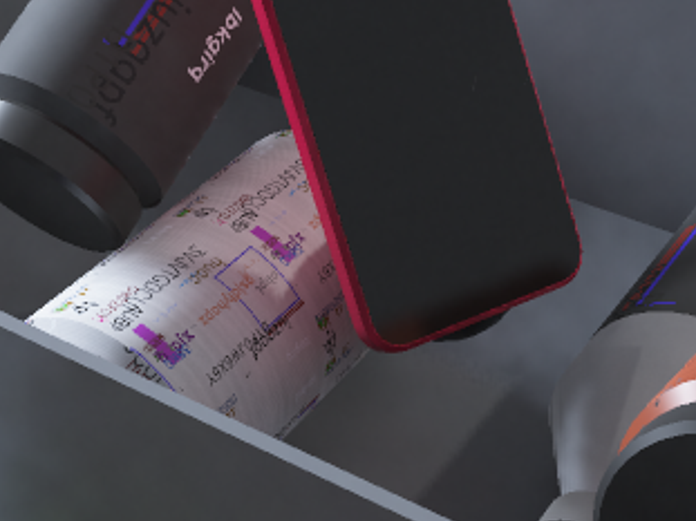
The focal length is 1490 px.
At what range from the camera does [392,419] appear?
0.481 m

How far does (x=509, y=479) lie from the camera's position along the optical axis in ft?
1.517

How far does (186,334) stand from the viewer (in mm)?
398

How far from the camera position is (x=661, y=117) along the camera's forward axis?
0.557m

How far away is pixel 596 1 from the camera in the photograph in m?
0.547
